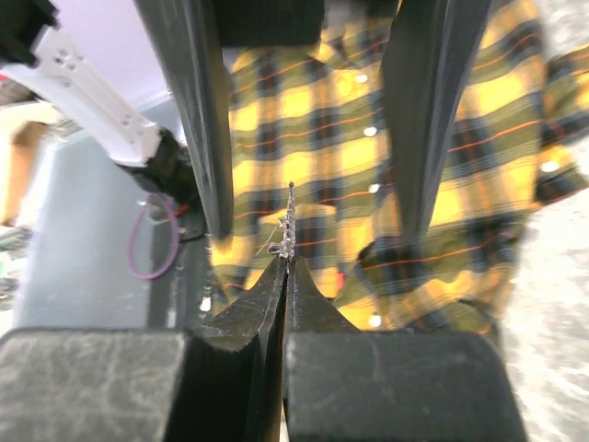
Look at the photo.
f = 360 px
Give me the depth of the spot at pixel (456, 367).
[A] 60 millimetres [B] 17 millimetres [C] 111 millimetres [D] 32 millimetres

D

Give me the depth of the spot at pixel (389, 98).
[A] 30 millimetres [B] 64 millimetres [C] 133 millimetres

C

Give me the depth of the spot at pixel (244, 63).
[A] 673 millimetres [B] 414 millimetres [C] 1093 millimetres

A

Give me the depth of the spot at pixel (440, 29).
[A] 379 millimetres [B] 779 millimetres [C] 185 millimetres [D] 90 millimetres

D

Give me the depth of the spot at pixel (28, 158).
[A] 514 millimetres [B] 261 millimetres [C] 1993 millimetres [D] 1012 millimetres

D

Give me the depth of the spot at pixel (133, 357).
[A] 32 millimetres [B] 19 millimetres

A

